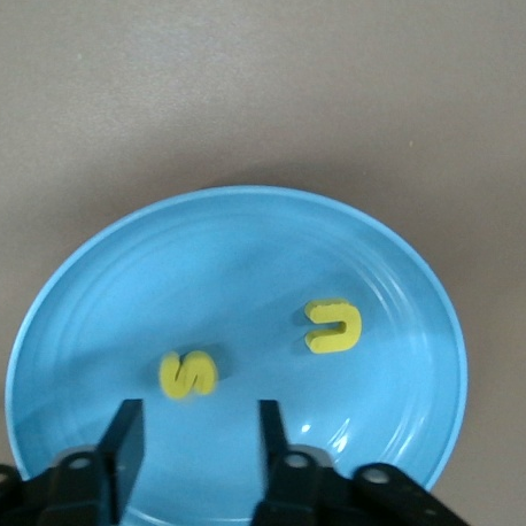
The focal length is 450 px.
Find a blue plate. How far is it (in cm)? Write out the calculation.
Position in the image: (213, 270)
Edges: (6, 395), (455, 313)
Size in the image = √((455 - 6)² + (395 - 313)²) = 456 px
Physical size ≈ 18.6 cm
Distance = focal length × physical size / size in the image = 450 × 18.6 / 456 = 18.4 cm
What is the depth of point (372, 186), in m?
0.19
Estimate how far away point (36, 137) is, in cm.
17.6
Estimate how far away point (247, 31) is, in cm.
17.3
